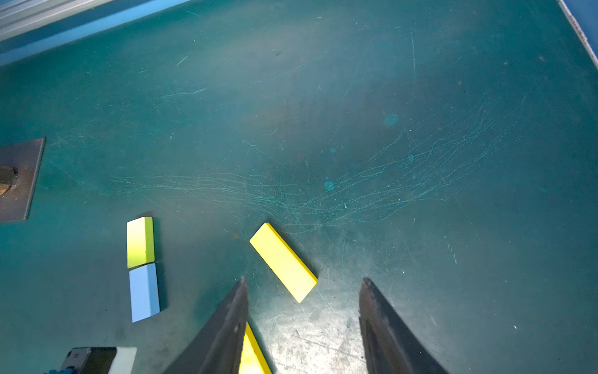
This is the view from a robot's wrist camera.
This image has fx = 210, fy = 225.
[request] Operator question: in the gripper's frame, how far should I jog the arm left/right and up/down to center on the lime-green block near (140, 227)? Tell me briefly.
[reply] You'd move 229 millimeters left and 104 millimeters down.
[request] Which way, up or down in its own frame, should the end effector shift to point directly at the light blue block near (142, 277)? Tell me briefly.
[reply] Move down.
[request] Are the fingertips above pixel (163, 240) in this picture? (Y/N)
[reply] N.
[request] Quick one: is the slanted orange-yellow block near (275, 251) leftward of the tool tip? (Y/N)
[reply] Y
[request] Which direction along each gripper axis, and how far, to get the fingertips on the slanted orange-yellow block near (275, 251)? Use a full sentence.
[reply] It's 30 millimeters left, 101 millimeters down and 132 millimeters forward in the gripper's frame.
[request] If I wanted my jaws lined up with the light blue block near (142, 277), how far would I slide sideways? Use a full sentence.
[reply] The side offset from the fingertips to the light blue block near (142, 277) works out to 213 millimeters left.
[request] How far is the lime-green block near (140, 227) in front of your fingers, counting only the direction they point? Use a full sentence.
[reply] The approach depth from the fingertips to the lime-green block near (140, 227) is about 175 millimeters.
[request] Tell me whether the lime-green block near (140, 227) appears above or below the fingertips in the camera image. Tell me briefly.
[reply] In the camera image, the lime-green block near (140, 227) is above the fingertips.
